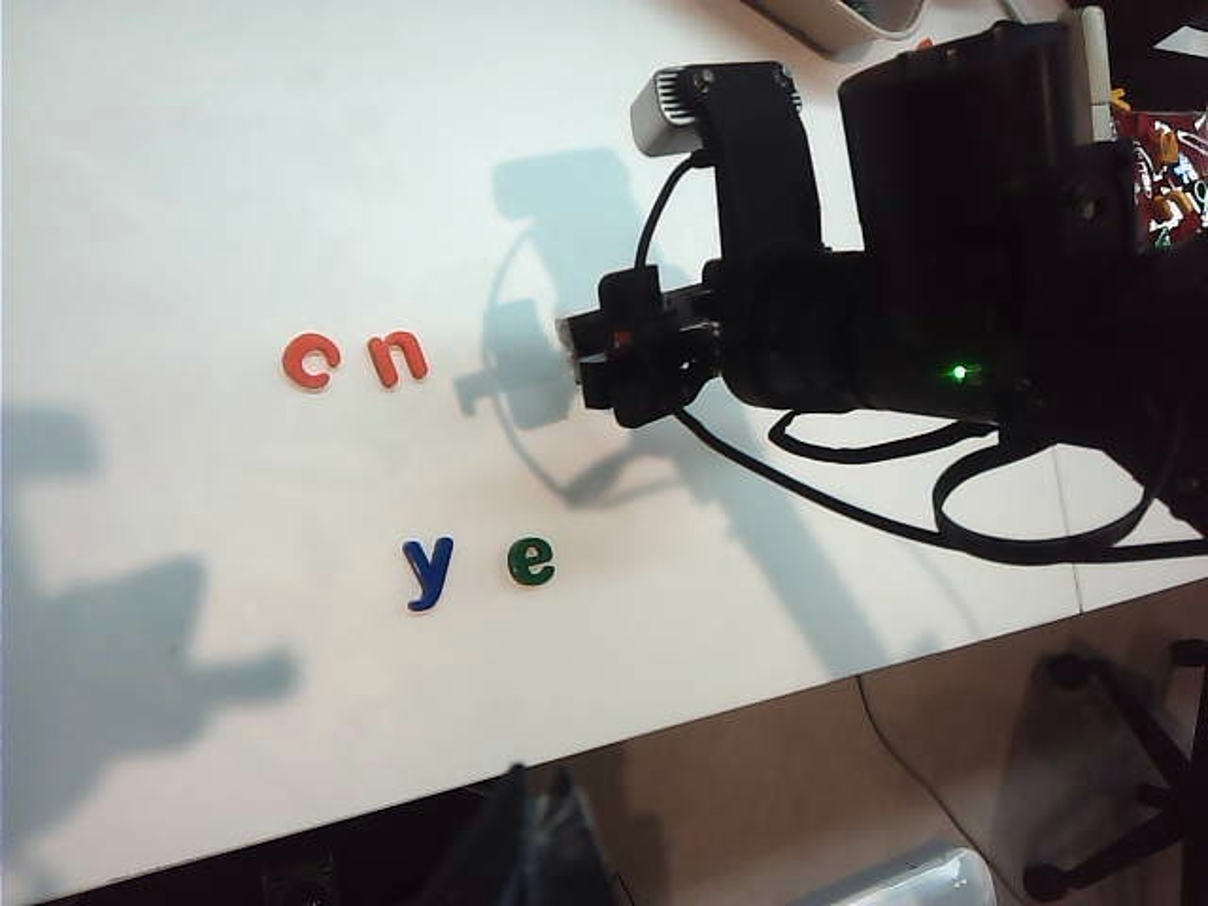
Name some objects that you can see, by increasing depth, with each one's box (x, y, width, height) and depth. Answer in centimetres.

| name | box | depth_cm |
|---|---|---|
| red letter c | [281, 332, 59, 59] | 38.5 |
| red letter n | [368, 330, 60, 59] | 40.0 |

